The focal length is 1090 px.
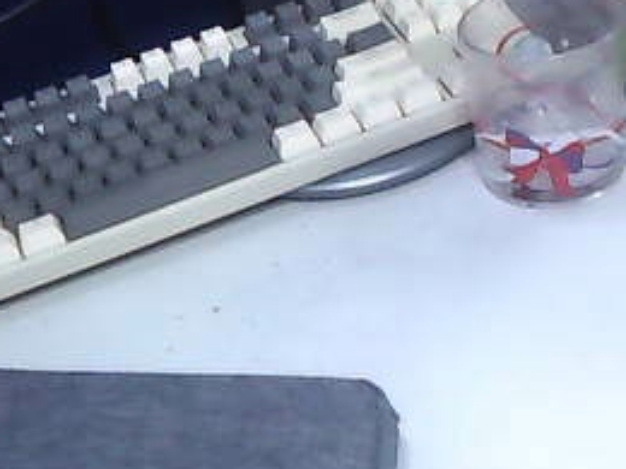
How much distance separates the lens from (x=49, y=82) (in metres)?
0.69

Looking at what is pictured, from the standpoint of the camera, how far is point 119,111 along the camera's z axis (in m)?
0.61

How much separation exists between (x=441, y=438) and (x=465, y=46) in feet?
0.62

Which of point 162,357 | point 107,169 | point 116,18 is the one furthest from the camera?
point 116,18

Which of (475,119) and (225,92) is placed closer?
(475,119)

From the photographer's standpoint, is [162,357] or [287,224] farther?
[287,224]

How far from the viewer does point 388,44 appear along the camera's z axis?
0.62 m

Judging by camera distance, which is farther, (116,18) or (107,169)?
(116,18)

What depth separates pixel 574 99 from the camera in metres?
0.51

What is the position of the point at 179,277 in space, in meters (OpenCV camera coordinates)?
(-0.070, 0.023, 0.568)

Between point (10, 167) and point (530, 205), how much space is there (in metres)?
0.28

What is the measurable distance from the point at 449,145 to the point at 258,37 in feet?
0.44

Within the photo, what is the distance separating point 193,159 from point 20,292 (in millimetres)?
116

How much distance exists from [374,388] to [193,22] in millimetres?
345

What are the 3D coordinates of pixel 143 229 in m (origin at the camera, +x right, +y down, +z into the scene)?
(-0.088, -0.002, 0.565)

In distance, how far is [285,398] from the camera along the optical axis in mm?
452

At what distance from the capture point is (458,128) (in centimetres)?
60.1

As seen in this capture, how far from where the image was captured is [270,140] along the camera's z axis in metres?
0.58

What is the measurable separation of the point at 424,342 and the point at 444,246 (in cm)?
6.7

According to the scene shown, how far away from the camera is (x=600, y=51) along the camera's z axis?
0.50 meters

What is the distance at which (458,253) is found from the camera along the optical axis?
0.54 metres

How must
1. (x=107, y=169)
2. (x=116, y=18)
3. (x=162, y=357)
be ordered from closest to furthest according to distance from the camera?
1. (x=162, y=357)
2. (x=107, y=169)
3. (x=116, y=18)

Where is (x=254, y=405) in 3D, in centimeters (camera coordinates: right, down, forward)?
(-2.4, 7.0, 45.2)
